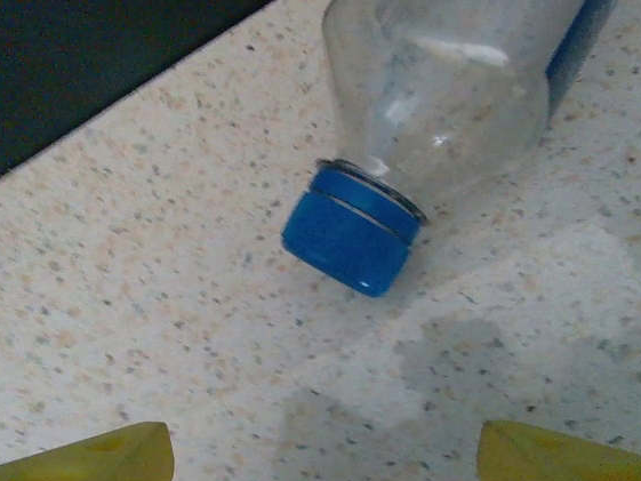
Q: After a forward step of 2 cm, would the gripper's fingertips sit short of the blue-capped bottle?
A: yes
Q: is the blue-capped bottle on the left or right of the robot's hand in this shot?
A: right
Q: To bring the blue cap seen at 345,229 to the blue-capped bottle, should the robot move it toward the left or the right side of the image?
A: right
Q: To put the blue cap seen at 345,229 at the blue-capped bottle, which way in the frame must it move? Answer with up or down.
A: up
